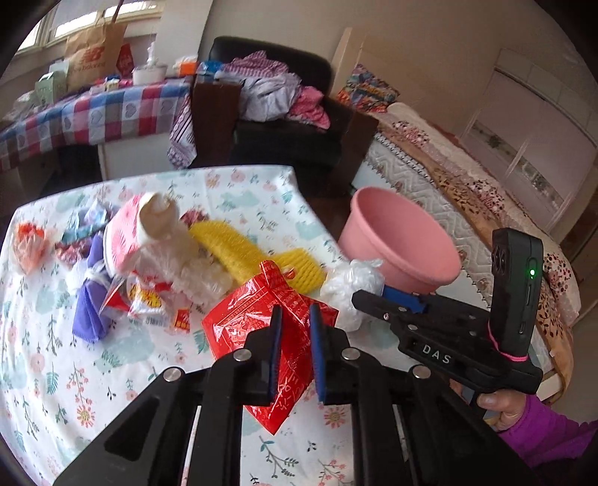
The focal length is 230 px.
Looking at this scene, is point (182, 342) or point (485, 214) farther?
point (485, 214)

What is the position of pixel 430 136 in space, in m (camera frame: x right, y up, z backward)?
(0.795, 0.699, -1.076)

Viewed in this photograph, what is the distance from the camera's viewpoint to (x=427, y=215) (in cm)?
41.4

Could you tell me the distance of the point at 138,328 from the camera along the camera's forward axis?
6.51 inches

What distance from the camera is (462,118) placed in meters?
1.976

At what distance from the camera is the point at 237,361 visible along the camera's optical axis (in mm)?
72

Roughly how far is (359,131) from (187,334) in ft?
3.848

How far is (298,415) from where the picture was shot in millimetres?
159

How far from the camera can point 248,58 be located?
35.71 inches

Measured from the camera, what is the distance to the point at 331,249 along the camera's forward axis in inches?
11.65

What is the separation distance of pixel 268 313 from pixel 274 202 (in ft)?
0.795

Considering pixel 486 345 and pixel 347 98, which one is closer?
pixel 486 345

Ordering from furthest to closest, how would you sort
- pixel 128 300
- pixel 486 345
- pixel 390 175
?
pixel 390 175, pixel 128 300, pixel 486 345

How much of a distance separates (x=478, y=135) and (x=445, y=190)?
8.536ft

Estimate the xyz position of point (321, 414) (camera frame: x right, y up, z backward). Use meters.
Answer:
(0.021, -0.139, -0.163)

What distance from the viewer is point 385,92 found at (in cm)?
125.5

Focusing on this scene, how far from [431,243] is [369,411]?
44.3 cm

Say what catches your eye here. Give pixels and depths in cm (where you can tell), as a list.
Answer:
- worktop (232, 194): 32.4 cm
- red wrapper (265, 317)
